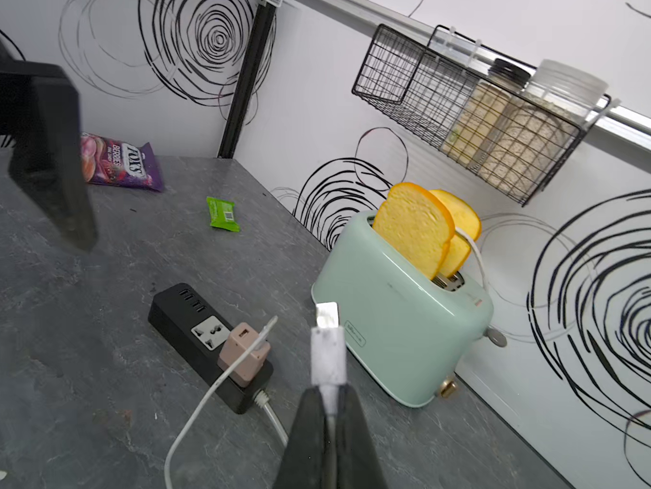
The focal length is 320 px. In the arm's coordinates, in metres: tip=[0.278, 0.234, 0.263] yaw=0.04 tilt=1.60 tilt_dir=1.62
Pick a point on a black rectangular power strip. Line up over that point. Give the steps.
Black rectangular power strip: at (196, 327)
Going straight down, the gripper lands at: (330, 403)
Gap right in the image ≈ -0.079 m
Gap up in the image ≈ 0.215 m
Image right, in the arm's axes = (cos(yaw), sin(yaw)) = (cos(0.04), sin(0.04)) = (0.999, 0.040)
Image up, in the arm's axes = (-sin(yaw), cos(yaw)) = (-0.040, 0.999)
Move = gap right · image right + gap up · image up = -0.079 · (0.999, 0.040) + 0.215 · (-0.040, 0.999) = (-0.088, 0.212) m
Target = tip + move = (0.278, 0.234) + (-0.088, 0.212) = (0.190, 0.446) m
Distance to move = √((-0.088)² + 0.212²) = 0.230 m
Already lined up (within 0.02 m)? 0.230 ≥ 0.02, so no
